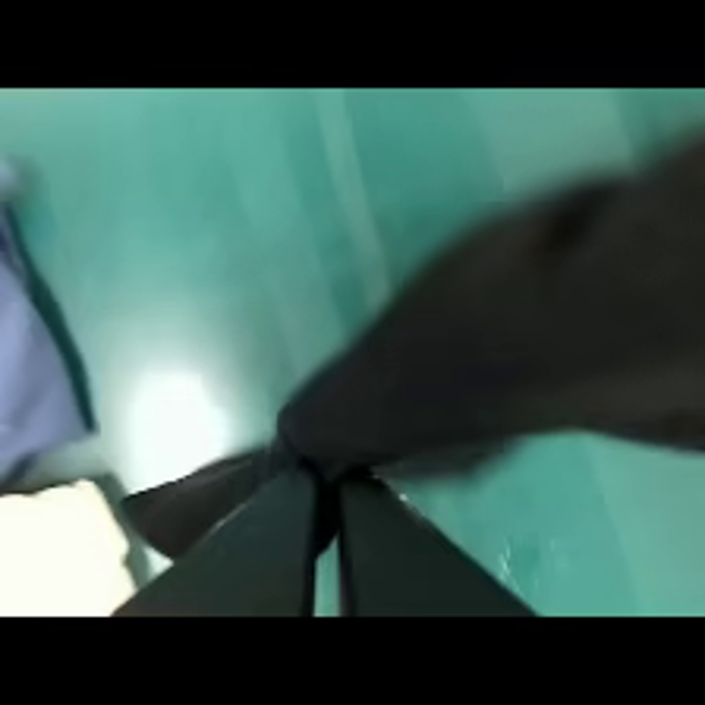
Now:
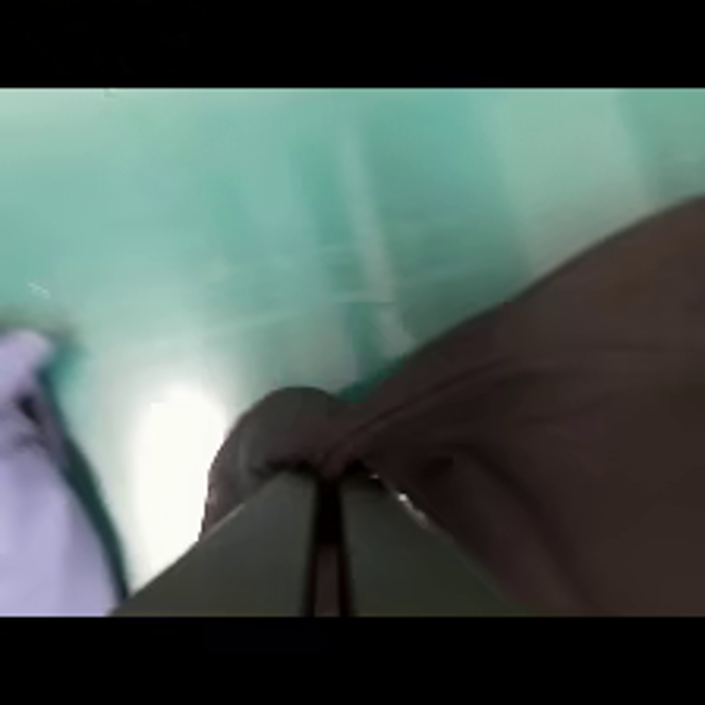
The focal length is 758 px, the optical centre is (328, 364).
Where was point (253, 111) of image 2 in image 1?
out of view
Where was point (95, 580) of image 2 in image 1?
[59, 387]
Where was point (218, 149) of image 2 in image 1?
out of view
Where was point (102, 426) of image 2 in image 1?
[61, 251]
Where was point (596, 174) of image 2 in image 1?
out of view
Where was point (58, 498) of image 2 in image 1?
[19, 306]
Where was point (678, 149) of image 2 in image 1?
out of view
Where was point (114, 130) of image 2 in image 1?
out of view
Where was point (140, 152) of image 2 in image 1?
out of view
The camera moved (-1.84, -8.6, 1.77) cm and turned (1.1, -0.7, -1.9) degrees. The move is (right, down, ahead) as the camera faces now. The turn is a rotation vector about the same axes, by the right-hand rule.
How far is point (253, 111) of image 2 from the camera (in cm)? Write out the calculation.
Match in image 1: out of view, so can't triangulate
Depth by eye: about 39.4 cm
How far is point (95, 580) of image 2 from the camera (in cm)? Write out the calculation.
Match in image 1: (59, 387)
Lens distortion: small
Corrected for the turn = (59, 387) rotated by (-1.1, 0.7, 1.9) degrees = (68, 393)
Parallax in y = 393 - 580 = -187 px
Pixels from centre = 393 - 364 = 29 px
Depth = (focal length * move down - pixels from centre * move ahead) / parallax = (758 * (-8.6) - 29 * 1.77) / (-187) = (-6518.8 - 51.33) / (-187) = -6570.13 / (-187) = 35.1 cm
